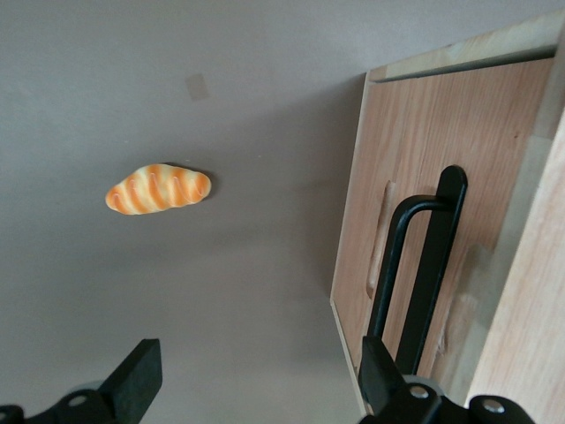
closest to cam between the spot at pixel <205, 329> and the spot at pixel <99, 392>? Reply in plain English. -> The spot at pixel <99, 392>, it seems.
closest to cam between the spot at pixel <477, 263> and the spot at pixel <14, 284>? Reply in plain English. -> The spot at pixel <477, 263>, it seems.
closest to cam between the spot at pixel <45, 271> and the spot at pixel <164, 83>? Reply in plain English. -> The spot at pixel <164, 83>, it seems.
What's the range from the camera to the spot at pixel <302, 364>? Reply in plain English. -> Looks like 57.3 centimeters.
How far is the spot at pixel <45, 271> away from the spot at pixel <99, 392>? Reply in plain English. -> About 49.3 centimeters.
